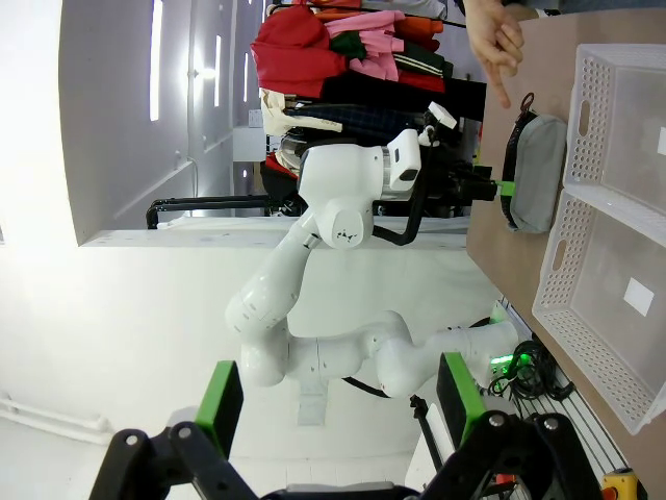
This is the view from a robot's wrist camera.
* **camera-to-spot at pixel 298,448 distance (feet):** 8.8
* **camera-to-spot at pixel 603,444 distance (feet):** 1.8
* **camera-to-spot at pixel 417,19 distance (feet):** 5.2
